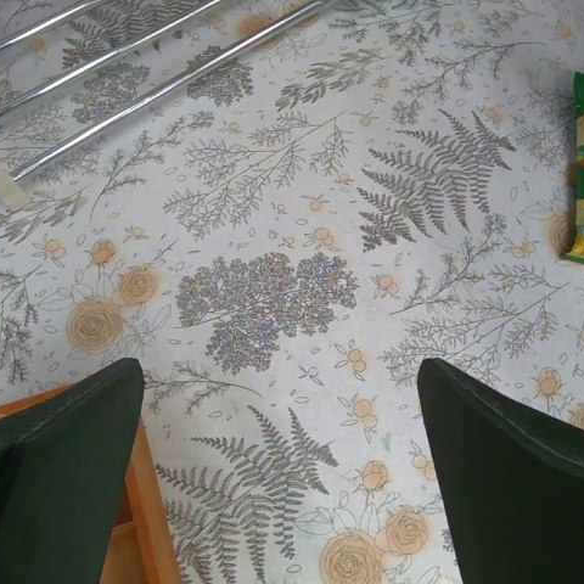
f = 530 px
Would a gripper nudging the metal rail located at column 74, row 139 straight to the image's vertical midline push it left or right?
Right
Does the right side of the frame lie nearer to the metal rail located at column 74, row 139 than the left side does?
No
